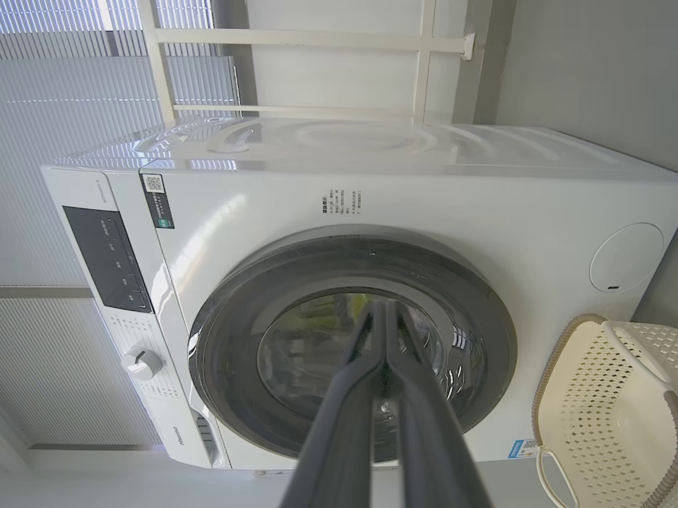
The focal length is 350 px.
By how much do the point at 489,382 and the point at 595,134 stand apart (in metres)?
0.458

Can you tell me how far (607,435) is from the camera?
50.1 centimetres

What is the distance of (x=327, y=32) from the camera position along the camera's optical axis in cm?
90.2

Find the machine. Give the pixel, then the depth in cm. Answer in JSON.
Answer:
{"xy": [488, 204], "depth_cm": 38.4}

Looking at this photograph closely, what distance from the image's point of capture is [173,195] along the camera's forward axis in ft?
1.332

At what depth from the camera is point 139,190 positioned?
0.406 m

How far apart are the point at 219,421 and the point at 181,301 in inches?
9.42

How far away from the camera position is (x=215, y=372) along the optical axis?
1.605 ft

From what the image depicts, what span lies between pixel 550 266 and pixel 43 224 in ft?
5.327

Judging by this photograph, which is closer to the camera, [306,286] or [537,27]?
[306,286]

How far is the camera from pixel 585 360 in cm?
49.0

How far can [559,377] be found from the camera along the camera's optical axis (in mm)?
516

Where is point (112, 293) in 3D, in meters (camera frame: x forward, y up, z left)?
(0.484, -0.051, 0.296)

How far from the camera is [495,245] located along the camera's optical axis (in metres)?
0.412

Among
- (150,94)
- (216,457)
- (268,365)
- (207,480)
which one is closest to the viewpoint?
(268,365)

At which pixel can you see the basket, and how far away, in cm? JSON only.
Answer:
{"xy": [637, 395], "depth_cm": 48.9}

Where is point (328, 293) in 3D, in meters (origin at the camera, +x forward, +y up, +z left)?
(0.431, -0.049, 0.011)

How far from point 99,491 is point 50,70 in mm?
1860

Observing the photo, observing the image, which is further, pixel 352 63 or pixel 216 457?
pixel 352 63
